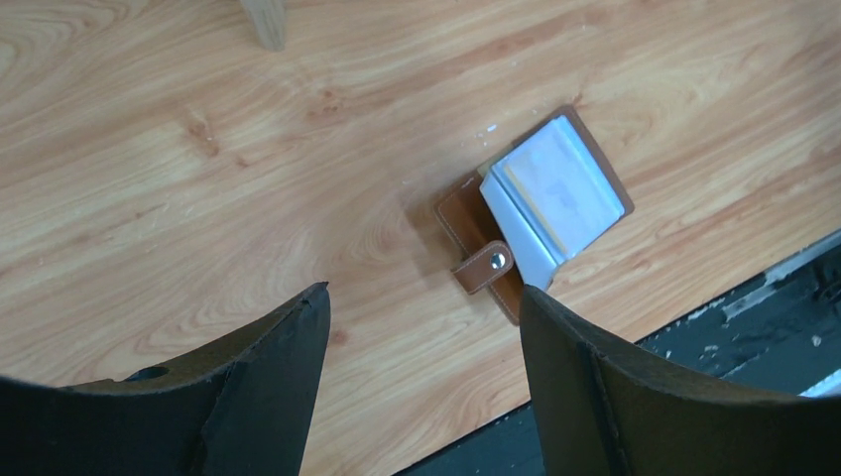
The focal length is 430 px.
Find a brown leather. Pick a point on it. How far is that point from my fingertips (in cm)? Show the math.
Where the fingertips would meet: at (424, 292), depth ≈ 14.9 cm
Brown leather: at (474, 273), depth ≈ 27.1 cm
Forward = object depth − fingertip depth = 27.1 − 14.9 = 12.2 cm
Right of the fingertips ≈ 3.1 cm
Down from the fingertips ≈ 0.2 cm
Total distance = √(forward² + right² + down²) = √(12.2² + 3.1² + 0.2²) = 12.6 cm
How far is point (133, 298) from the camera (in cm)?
28.8
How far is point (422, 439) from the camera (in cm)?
32.9
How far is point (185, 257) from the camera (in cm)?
29.4
